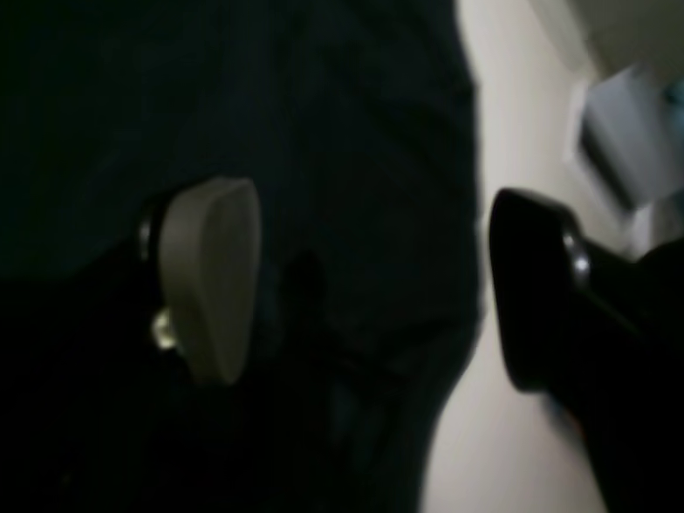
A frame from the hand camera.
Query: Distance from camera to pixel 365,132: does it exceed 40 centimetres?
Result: no
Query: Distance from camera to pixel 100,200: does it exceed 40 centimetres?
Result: no
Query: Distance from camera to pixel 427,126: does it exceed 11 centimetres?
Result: yes
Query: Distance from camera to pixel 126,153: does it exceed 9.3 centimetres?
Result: yes
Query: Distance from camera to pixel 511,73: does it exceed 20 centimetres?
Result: yes
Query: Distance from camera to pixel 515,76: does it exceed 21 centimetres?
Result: yes
